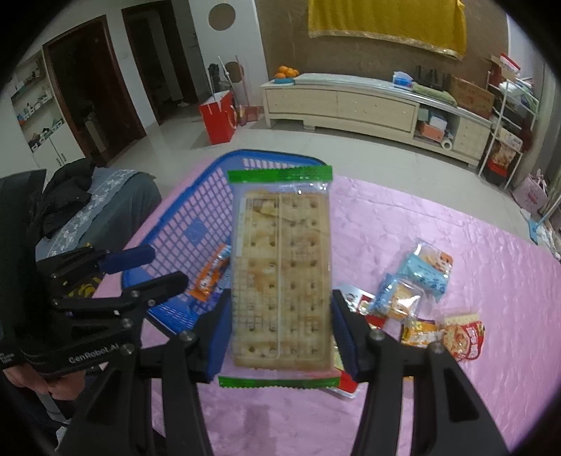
- I want the depth gap: how far behind the spot at (120, 317) is the grey cushioned chair seen at (105, 210)?
- ~43.1 cm.
- how far away is the long cracker pack seen at (281, 274) from the camera in this shot
- ~10.5 cm.
- Verify: the spot at (160, 90) has smaller depth from the camera than the cabinet seen at (351, 105). Yes or no?
- No.
- Who's farther from the camera here, the spot at (241, 133) or the spot at (448, 185)?
- The spot at (241, 133).
- Tell me the distance from the viewpoint to the spot at (344, 332).
- ~8.2 cm.
- What's the range from the camera to the spot at (453, 162)?
- ~106.0 cm.
- What depth does the camera see the spot at (359, 322) at?
- ~8.3 cm.
- I need the actual distance from the long cracker pack seen at (281, 274) to the spot at (344, 332), not the on-screen one.
- ~4.2 cm.
